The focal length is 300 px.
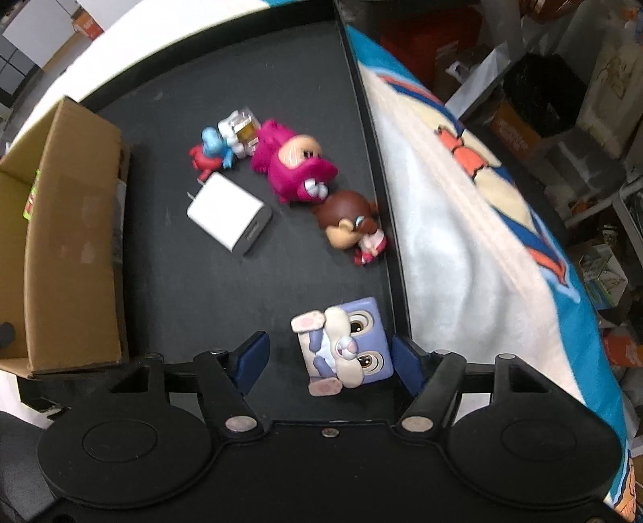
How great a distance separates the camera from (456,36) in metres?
0.43

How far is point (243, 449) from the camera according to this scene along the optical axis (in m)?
0.05

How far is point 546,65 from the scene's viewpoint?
0.38 m

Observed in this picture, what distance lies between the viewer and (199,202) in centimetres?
18.7

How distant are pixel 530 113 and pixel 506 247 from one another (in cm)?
45.9

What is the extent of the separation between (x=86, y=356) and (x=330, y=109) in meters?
0.25

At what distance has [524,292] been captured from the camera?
15.0 cm

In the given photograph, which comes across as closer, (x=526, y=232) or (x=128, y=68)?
(x=526, y=232)

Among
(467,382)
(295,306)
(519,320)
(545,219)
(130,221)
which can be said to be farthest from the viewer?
(545,219)

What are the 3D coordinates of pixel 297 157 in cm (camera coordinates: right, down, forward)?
(-1.9, -6.4, 16.8)

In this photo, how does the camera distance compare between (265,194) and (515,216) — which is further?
(265,194)

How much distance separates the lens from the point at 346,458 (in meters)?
0.05

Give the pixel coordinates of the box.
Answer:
(68, 241)

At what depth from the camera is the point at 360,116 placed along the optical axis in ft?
0.65

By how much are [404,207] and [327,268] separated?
0.06 m

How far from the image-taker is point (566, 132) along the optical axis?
40.0cm

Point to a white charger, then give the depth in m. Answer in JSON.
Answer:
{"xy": [230, 215], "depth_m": 0.182}

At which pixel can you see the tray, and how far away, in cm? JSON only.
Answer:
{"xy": [224, 290], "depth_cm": 19.9}

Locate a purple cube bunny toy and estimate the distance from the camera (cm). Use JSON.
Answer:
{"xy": [345, 346], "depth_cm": 12.6}

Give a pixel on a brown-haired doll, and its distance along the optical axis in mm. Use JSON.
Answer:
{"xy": [353, 229], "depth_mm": 159}

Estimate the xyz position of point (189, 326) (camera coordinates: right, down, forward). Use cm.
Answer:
(-10.3, 4.3, 19.9)

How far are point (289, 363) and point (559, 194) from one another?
0.81 m
